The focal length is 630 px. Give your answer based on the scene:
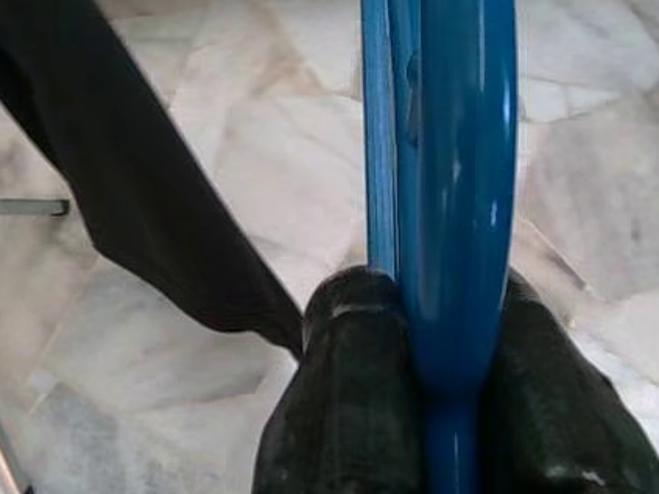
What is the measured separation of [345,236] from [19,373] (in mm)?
492

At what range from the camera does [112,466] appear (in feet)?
2.55

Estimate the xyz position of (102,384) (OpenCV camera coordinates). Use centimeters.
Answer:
(-30.4, 18.4, 83.6)

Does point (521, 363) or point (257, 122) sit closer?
point (521, 363)

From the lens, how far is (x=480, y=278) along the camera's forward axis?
0.06m

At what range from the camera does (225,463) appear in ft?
2.52

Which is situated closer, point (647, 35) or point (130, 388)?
point (130, 388)

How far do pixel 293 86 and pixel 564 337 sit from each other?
1.09 meters

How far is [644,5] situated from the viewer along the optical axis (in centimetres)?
116.8

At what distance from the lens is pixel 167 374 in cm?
83.7

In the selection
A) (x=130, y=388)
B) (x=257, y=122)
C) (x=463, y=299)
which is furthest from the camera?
(x=257, y=122)

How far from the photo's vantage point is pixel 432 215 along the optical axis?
0.06 m

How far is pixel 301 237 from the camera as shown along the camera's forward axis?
3.083 ft

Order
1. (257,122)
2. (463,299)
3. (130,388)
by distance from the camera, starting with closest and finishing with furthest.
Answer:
(463,299) → (130,388) → (257,122)

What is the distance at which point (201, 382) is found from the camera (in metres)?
0.83

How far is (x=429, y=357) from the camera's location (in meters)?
0.06

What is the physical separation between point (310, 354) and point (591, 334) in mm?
841

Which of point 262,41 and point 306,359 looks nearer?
point 306,359

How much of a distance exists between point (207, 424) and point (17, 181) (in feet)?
1.79

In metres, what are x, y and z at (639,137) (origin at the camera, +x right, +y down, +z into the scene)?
(0.491, -0.172, 0.998)

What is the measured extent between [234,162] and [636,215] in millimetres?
619

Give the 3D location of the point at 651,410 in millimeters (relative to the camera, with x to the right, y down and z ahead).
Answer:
(399, 203, 770)

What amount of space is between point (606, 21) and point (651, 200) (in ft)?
1.33
